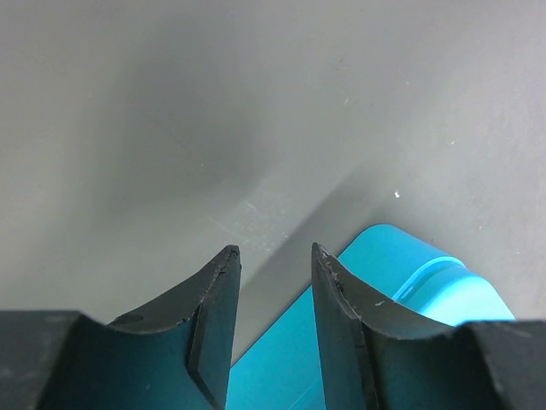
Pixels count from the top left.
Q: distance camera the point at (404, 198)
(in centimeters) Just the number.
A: 22.3
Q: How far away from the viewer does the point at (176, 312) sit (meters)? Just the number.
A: 0.078
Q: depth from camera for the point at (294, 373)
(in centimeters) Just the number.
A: 17.6
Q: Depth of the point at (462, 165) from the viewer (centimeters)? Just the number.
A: 23.1
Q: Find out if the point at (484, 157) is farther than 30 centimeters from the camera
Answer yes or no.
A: No
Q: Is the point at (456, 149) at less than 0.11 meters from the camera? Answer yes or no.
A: No
